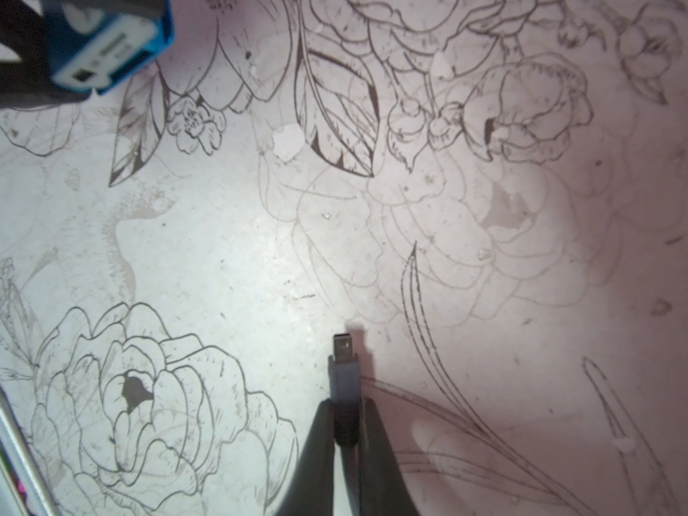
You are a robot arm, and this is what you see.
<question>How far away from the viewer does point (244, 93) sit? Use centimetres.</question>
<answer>10.0 cm.</answer>
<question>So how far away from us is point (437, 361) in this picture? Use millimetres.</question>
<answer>92 mm.</answer>
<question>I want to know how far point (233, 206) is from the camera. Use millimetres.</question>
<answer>104 mm.</answer>
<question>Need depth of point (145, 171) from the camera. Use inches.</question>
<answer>4.4 in.</answer>
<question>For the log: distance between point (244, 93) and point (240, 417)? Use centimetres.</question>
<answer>11.0 cm.</answer>
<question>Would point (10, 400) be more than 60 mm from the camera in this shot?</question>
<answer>Yep.</answer>
